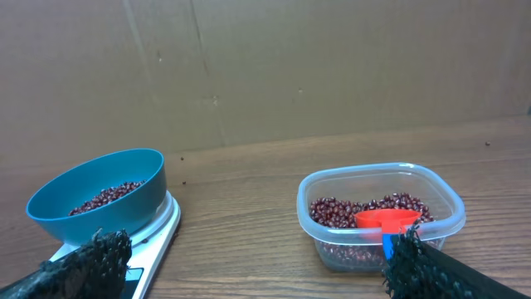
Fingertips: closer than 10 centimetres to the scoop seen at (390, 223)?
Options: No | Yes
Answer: No
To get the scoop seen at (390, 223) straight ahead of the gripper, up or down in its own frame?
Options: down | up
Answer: down
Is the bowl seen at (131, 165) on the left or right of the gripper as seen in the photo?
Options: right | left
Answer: left
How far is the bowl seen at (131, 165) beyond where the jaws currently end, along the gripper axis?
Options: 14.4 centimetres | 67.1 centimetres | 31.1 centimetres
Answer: 31.1 centimetres
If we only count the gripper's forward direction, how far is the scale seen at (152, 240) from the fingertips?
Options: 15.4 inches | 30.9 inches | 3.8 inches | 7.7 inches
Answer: 7.7 inches
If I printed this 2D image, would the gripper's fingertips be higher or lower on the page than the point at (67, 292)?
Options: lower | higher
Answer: higher
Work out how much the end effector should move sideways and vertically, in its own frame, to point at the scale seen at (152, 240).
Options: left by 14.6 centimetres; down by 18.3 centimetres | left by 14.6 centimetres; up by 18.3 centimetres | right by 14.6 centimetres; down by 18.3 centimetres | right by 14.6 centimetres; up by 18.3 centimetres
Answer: left by 14.6 centimetres; down by 18.3 centimetres
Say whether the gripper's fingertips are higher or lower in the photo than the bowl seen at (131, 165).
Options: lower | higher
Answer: lower
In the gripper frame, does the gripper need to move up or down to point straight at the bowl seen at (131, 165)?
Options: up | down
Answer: down
